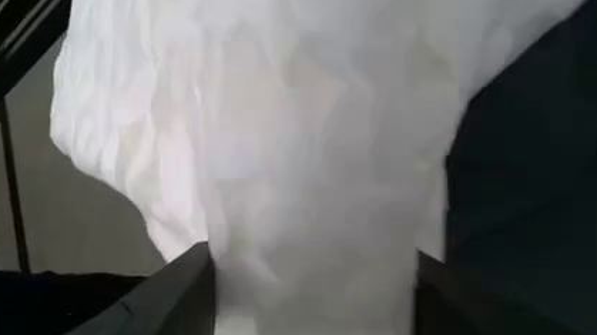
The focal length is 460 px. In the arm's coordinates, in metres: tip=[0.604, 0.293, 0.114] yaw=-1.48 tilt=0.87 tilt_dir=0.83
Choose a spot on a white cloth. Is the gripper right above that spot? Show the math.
White cloth: pixel (282, 141)
Where the gripper would land: (300, 264)
Error right in the image: about 0.007 m, ignoring height (the point only appears left of the landing spot because of the viewpoint)
Error up in the image: about 0.024 m
Image right, in the arm's axes = (cos(yaw), sin(yaw)) = (cos(-1.48), sin(-1.48)) = (0.091, -0.996)
Image up, in the arm's axes = (-sin(yaw), cos(yaw)) = (0.996, 0.091)
Move = error right * image right + error up * image up = 0.007 * (0.091, -0.996) + 0.024 * (0.996, 0.091) = (0.025, -0.005) m
Goal = tip + move = (0.604, 0.293) + (0.025, -0.005) = (0.629, 0.288) m
Length of the move = sqrt(0.025^2 + (-0.005)^2) = 0.025 m
Lined up (within 0.02 m)? 0.025 >= 0.02, so no
